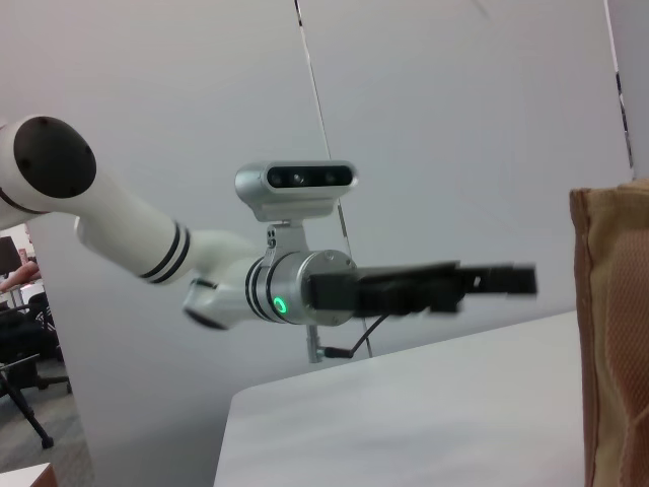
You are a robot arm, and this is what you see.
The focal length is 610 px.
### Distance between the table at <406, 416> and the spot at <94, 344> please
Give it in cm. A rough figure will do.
44 cm

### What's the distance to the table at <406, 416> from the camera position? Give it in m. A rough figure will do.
About 0.63 m.

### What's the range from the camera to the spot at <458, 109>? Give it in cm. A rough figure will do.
Approximately 83 cm.

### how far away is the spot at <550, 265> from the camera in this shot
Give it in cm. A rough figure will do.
About 87 cm.

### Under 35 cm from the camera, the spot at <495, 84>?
no

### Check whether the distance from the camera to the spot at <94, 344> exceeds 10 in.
yes

